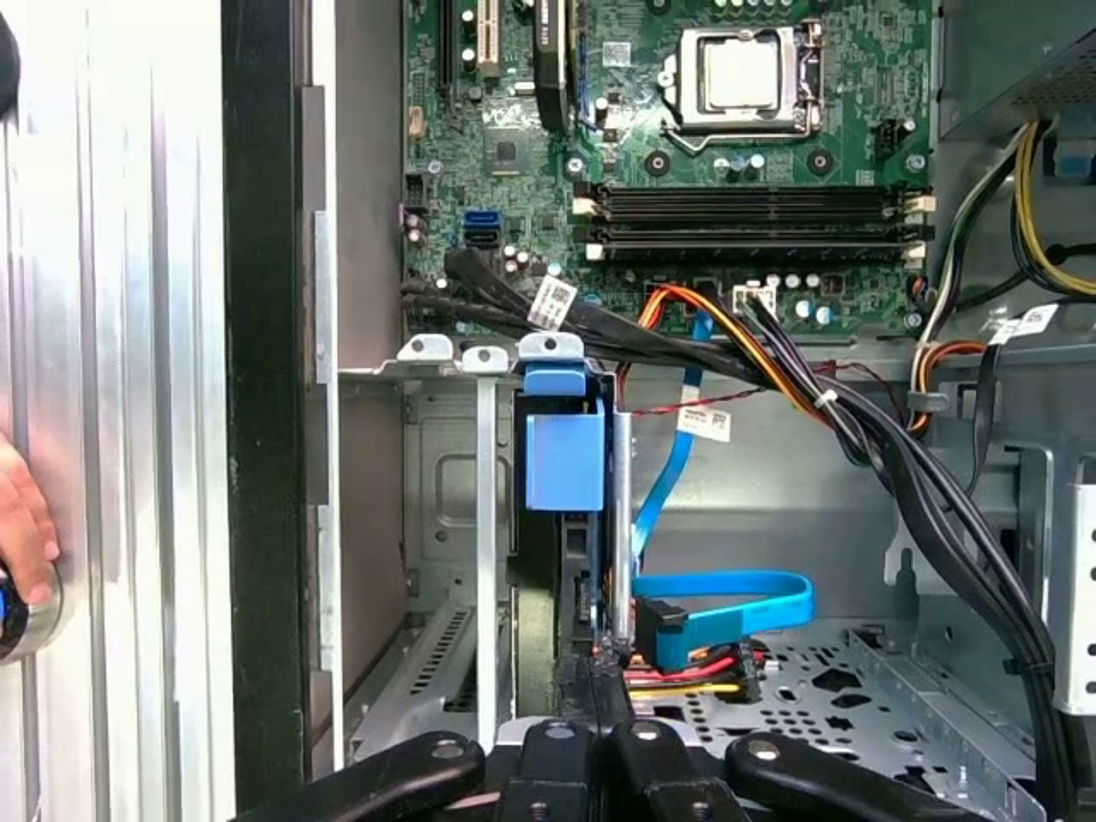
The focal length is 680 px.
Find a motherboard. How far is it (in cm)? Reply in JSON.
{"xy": [732, 149], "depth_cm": 31.3}
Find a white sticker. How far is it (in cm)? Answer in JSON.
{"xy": [553, 300], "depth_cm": 25.0}
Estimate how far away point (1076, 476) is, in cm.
21.6
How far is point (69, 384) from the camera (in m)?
0.35
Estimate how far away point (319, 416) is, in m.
0.17
